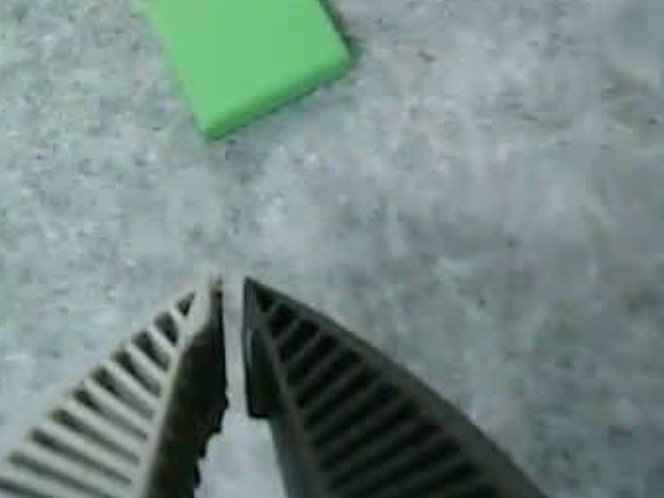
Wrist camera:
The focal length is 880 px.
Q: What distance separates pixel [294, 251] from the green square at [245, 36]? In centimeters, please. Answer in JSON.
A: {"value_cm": 4.8}
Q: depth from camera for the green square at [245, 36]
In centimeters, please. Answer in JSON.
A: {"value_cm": 18.8}
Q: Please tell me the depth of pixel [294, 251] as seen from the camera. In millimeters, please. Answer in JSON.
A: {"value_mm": 187}
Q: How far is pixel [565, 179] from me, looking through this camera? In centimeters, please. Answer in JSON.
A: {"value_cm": 18.2}
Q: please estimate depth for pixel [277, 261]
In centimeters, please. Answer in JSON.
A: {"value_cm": 18.7}
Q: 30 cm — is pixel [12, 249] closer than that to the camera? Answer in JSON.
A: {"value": true}
